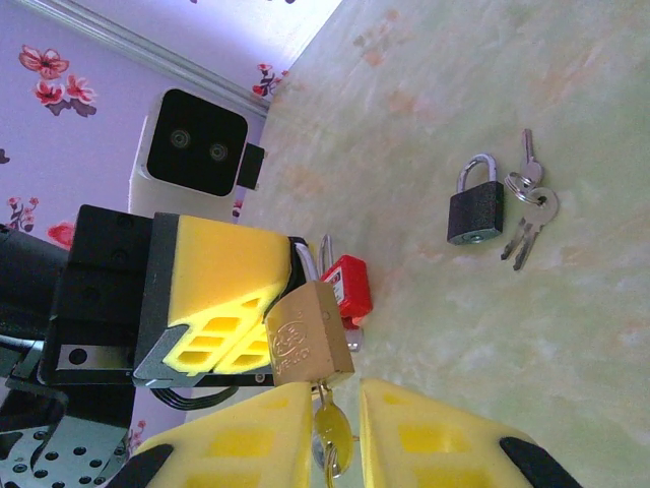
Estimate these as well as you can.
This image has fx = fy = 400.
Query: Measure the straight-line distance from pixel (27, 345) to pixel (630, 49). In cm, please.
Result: 32.8cm
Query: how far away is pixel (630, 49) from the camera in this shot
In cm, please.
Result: 17.6cm
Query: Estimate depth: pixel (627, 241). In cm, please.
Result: 15.2cm
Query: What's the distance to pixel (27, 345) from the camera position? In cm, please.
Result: 20.7cm
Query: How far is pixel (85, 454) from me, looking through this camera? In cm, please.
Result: 22.5cm
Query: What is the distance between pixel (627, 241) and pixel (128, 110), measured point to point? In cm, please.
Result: 80.3cm
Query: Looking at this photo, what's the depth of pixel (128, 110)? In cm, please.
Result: 73.7cm
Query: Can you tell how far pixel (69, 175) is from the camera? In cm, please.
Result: 67.3cm
